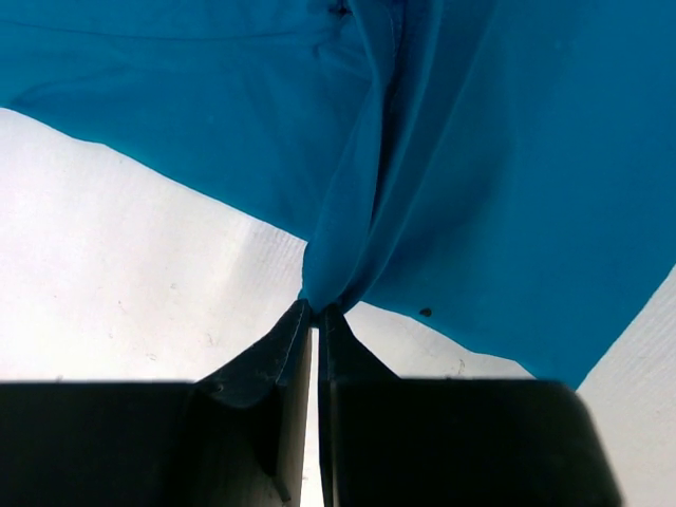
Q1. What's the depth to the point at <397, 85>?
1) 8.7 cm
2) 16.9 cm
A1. 2)

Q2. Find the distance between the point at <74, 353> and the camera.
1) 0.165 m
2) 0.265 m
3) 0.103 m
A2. 2)

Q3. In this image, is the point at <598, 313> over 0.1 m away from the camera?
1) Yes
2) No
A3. 1)

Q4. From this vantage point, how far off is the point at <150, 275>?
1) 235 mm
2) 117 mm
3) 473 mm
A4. 1)

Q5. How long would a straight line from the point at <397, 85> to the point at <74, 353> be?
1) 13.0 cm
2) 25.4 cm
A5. 2)

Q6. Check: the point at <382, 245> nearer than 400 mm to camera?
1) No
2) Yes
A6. 2)

